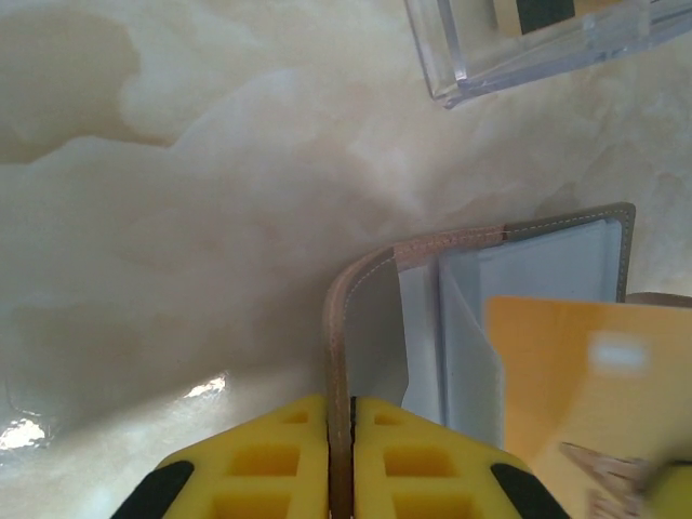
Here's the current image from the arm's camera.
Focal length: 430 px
| camera-to-pixel (122,77) distance | 85 mm |
| lens-to-pixel (319,325) distance | 117 mm |
| est. distance pixel (22,78) to pixel (450,274) | 111 mm |
| depth order pixel (128,256) vs pixel (635,279) - farther | Pixel (635,279) |
| farther from viewpoint pixel (22,78) vs pixel (450,274) | Pixel (450,274) |
